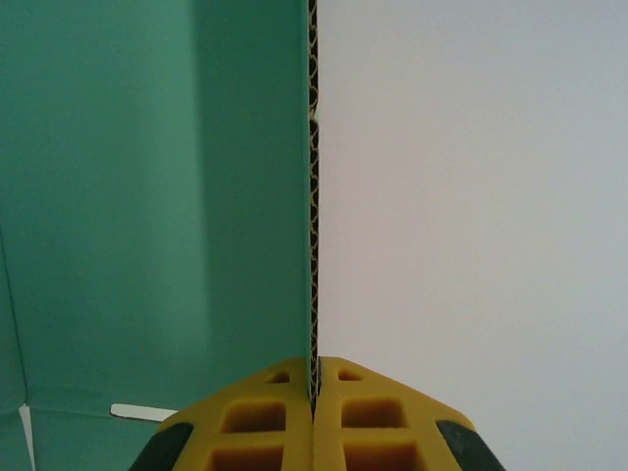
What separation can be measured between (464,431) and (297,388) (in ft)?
0.103

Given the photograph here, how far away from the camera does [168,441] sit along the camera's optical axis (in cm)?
5.9

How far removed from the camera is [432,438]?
59 millimetres

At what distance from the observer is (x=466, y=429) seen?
0.061m

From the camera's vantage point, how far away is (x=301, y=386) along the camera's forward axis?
0.254 ft

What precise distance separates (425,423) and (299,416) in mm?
21

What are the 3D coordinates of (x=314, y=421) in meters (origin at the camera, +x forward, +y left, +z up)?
(0.064, 0.000, -0.031)

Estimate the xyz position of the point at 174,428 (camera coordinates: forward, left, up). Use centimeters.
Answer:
(6.3, 2.3, -3.2)

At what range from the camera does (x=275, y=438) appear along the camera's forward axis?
6.0 cm

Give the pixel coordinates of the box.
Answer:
(147, 196)

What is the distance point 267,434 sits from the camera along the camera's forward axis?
0.200 feet

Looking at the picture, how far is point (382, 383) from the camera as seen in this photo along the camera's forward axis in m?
0.077

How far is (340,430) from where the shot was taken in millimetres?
61
